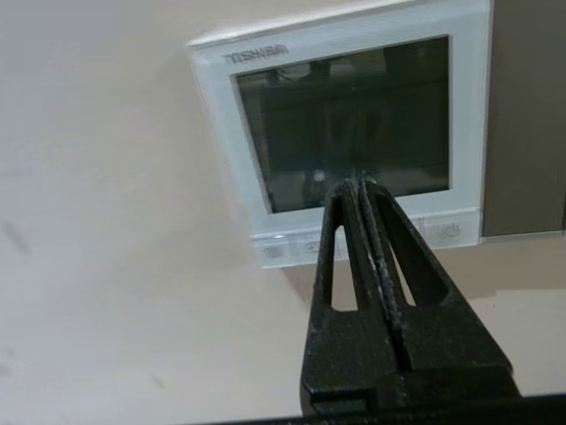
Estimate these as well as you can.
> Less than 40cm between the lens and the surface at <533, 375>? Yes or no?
Yes.
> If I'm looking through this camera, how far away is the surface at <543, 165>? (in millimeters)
118mm.
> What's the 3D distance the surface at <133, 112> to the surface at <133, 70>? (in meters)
0.015m.
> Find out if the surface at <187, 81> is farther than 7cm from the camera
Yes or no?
Yes.
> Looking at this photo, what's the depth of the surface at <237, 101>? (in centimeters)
11.8cm.
